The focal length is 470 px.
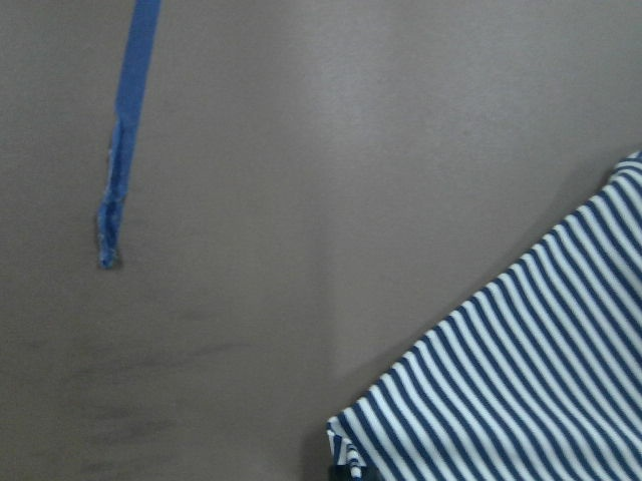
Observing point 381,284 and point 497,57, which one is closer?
point 381,284

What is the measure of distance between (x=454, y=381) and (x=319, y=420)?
5.3 centimetres

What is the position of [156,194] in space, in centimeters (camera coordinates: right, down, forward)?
(-6.2, -1.8, 17.6)

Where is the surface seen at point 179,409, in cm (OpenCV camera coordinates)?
(-5.1, 5.9, 16.6)

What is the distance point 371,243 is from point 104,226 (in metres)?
0.101

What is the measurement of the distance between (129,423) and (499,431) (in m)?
0.133

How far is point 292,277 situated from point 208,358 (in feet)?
0.140

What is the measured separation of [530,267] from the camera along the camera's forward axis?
18.9 cm

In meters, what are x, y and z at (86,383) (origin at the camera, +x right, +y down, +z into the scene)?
(-0.082, 0.049, 0.163)

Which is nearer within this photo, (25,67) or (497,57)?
(25,67)

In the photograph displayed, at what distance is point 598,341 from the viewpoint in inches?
7.31

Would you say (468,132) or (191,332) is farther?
(468,132)

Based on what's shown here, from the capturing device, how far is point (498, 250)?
0.632 ft

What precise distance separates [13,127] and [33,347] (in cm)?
8.1

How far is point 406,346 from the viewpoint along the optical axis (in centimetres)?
18.1

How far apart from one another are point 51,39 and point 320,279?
14.0 centimetres

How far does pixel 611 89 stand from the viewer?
0.213 metres

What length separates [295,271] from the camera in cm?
17.9

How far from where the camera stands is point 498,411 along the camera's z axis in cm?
17.4

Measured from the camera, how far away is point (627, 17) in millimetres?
220

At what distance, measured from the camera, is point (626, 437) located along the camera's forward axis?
175 millimetres
